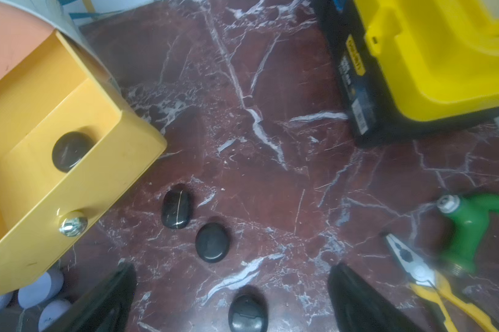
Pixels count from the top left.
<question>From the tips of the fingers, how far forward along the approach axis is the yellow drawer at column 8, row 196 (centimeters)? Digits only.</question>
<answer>15.2</answer>
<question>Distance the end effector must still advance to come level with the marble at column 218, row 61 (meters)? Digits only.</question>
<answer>0.351</answer>
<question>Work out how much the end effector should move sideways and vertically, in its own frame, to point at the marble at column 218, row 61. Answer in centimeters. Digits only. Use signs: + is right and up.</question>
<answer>-2.5, 6.5</answer>
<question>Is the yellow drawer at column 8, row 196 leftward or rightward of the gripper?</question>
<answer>left</answer>
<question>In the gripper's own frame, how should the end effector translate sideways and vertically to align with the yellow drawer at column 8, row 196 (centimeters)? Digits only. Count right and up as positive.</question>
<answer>-28.9, -7.5</answer>
